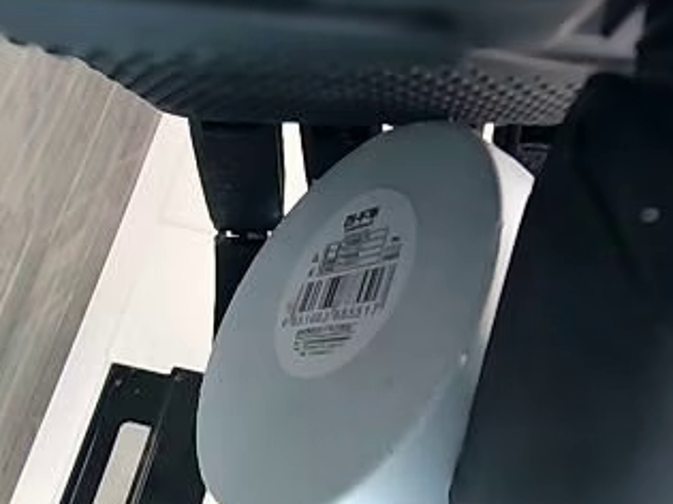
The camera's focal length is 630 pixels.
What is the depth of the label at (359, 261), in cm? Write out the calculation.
Actual span ≈ 3.2 cm
Edge pixels: (297, 374), (398, 193)
Apparent span = √((398 - 297)² + (374 - 193)²) = 207 px
Distance from the camera = focal length · actual span / apparent span = 630 · 3.2 / 207 = 9.7 cm
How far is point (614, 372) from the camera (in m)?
0.05
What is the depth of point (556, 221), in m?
0.06
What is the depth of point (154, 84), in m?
0.09
